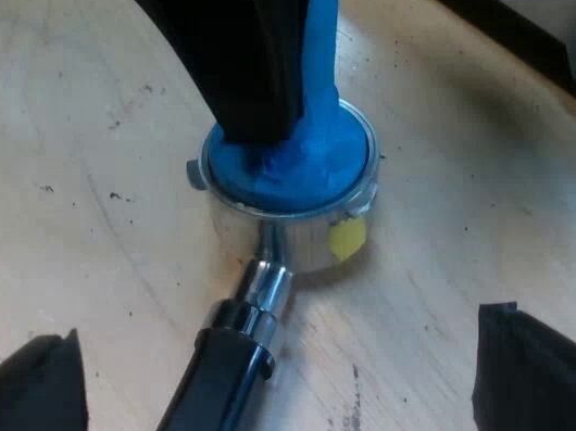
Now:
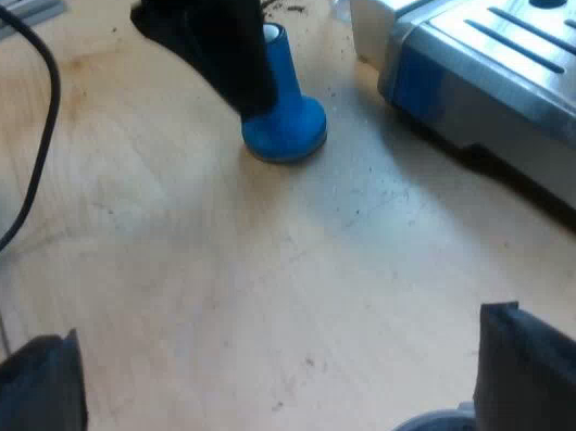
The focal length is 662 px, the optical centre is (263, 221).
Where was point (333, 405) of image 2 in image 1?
[172, 121]
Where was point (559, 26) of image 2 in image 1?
out of view
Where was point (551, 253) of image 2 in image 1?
out of view
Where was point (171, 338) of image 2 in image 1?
[1, 72]
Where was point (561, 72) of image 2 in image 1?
out of view
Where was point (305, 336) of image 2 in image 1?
[144, 65]
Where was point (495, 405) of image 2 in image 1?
on the gripper
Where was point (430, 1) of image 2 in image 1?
out of view
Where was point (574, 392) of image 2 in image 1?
on the gripper
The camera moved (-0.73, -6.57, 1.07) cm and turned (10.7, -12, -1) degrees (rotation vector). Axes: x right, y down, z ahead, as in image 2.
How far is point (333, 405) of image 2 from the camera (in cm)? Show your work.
In image 1: (172, 121)
Lens distortion: small
Corrected for the turn = (172, 121) rotated by (-10.7, 12, 1) degrees = (313, 246)
Shift in y = 246 - 405 = -159 px
Pixels from centre = 246 - 221 = 25 px
Depth = (focal length * move down - pixels from centre * move ahead) / shift = (662 * (-6.57) - 25 * 1.07) / (-159) = (-4349.34 - 26.75) / (-159) = -4376.09 / (-159) = 27.5 cm
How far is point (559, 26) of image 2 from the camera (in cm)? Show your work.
In image 1: out of view, so can't triangulate
Estimated depth: about 32.9 cm
